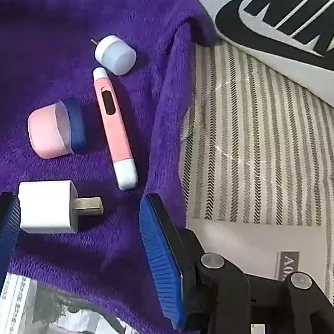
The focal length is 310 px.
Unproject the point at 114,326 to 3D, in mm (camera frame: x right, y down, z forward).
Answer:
(-23, 91, 158)

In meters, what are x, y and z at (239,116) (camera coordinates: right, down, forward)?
(0.053, -0.035, 0.219)

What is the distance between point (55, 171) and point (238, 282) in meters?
0.142

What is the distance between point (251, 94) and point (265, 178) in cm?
6.5

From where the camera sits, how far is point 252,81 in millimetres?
233

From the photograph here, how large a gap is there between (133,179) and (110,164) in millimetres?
25

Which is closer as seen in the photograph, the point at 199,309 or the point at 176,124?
the point at 199,309

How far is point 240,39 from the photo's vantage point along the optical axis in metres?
0.218

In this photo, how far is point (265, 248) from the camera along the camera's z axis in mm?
178

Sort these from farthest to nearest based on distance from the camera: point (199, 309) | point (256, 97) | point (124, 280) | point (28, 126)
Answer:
point (256, 97), point (28, 126), point (124, 280), point (199, 309)

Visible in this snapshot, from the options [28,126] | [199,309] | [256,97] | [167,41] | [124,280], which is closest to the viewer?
[199,309]

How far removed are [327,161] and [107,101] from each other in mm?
166

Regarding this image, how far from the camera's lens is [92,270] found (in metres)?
0.164

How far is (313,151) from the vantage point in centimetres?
21.4

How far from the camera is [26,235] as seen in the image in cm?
16.7

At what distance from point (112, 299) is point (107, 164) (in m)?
0.086

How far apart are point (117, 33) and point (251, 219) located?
0.556ft

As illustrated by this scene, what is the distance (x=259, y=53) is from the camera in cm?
22.1

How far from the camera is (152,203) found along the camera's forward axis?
11.4cm

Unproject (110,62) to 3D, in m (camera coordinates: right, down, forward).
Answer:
(-0.038, -0.072, 0.203)

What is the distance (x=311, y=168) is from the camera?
0.681 feet

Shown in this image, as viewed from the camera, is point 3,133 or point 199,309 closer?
point 199,309
